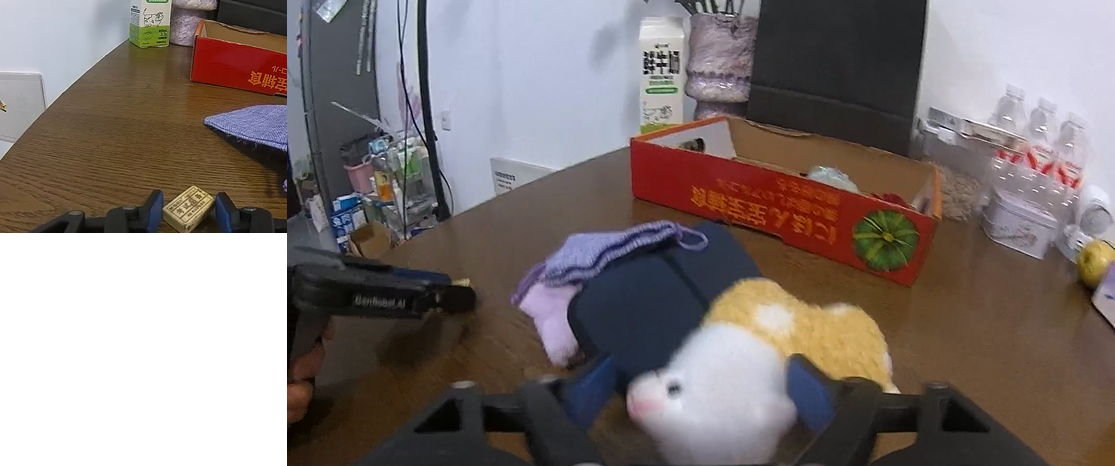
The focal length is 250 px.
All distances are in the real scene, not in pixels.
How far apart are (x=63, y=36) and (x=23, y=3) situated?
207 mm

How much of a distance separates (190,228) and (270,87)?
0.277 m

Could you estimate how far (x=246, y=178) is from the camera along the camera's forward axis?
0.191 m

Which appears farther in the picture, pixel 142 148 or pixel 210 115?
pixel 210 115

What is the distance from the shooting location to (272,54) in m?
0.308

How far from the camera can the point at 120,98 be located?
31.5 centimetres

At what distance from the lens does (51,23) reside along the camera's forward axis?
731mm

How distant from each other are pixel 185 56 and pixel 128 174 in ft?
1.149

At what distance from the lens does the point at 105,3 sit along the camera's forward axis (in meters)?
0.669

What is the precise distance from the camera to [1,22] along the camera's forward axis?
2.497 ft

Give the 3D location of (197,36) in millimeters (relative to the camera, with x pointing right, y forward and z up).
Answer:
(73, 330, 113)

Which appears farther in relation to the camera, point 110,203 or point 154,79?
point 154,79

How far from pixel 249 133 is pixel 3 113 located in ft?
3.356

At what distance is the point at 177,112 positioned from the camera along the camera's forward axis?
0.287m

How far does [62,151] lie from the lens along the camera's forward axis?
22.1cm

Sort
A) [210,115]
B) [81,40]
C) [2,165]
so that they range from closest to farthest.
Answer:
[2,165] < [210,115] < [81,40]

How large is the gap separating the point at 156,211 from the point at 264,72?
0.290 m

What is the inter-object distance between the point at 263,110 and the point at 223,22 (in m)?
0.340

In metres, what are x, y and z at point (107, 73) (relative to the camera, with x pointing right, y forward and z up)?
(-0.060, 0.394, 0.069)

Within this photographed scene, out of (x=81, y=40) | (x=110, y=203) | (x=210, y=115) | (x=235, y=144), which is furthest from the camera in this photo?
(x=81, y=40)

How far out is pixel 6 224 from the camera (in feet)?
0.484

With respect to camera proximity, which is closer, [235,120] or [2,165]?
[2,165]

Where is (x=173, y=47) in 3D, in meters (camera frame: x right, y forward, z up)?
(0.065, 0.550, 0.159)
